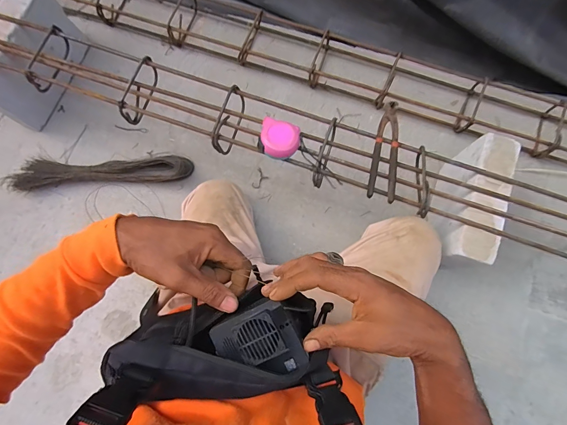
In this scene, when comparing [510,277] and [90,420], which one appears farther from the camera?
[510,277]

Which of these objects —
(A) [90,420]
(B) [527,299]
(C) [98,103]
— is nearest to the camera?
(A) [90,420]

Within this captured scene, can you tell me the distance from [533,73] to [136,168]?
118.8cm

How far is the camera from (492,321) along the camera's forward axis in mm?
790

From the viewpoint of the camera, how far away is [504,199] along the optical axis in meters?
0.653

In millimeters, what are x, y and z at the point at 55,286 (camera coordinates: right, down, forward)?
(-209, 68, 288)

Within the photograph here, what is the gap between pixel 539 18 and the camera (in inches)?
34.71

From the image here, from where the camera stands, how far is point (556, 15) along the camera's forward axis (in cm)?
86.6

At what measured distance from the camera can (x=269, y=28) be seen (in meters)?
0.963

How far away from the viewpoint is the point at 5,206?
820mm

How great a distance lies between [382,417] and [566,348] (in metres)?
0.475

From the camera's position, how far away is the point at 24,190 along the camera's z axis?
0.820 meters

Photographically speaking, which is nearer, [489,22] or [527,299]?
[527,299]

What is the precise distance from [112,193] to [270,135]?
48.5 centimetres

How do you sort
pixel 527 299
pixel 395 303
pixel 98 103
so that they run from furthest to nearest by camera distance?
pixel 98 103
pixel 527 299
pixel 395 303

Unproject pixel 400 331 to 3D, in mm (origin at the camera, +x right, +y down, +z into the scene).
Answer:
(103, 105, 282)

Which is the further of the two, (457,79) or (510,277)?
(457,79)

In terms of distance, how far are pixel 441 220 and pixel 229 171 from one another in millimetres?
543

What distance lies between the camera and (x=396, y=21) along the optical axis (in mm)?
1033

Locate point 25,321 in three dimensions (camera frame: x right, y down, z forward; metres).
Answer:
(-0.239, 0.101, 0.289)

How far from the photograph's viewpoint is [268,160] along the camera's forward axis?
2.900 feet

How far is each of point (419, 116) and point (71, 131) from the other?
38.57 inches

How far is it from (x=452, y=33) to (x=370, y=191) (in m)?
0.710
